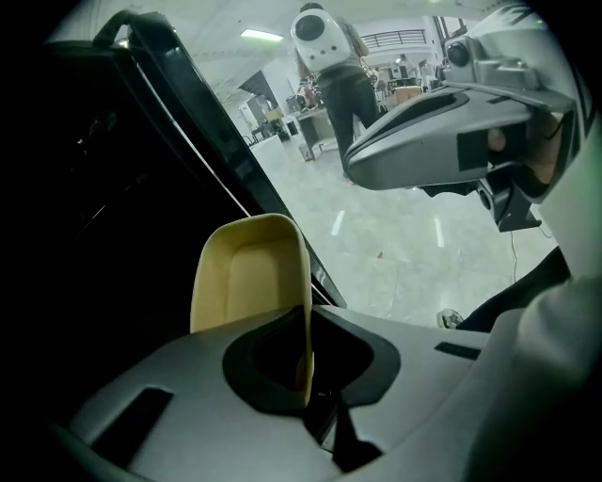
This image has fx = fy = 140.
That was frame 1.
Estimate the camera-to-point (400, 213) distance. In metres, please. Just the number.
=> 0.92
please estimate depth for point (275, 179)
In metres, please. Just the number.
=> 2.30
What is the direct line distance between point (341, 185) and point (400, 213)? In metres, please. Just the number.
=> 0.69
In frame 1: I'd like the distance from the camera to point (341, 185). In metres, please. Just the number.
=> 1.42
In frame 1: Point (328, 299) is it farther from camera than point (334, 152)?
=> No.
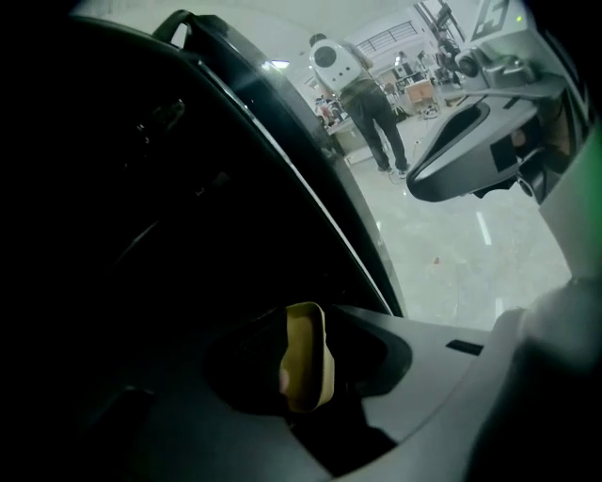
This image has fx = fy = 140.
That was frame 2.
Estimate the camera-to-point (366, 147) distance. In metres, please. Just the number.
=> 1.88
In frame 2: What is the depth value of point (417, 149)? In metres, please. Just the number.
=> 1.36
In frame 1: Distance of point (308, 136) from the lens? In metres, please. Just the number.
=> 1.97
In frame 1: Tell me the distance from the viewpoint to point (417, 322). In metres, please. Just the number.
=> 0.50
